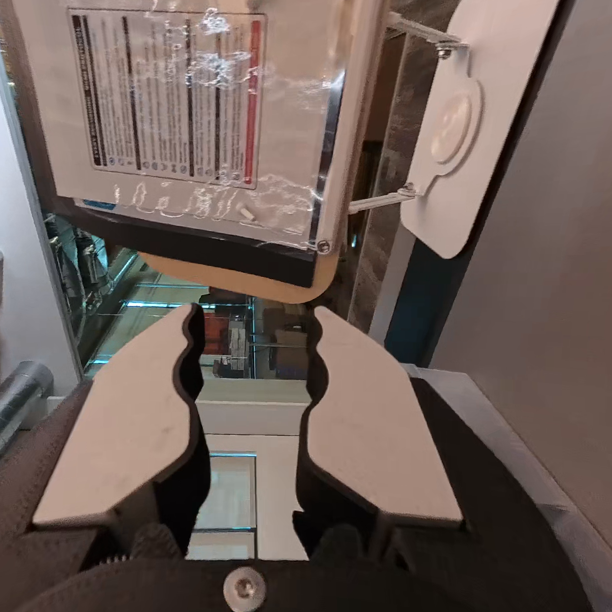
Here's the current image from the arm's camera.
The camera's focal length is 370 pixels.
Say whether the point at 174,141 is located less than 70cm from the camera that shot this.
yes

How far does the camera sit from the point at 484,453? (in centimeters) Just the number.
7.8

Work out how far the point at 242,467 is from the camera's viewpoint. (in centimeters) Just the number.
319.9

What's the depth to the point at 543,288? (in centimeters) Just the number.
28.9

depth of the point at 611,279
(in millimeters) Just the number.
243

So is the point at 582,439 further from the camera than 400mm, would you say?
no

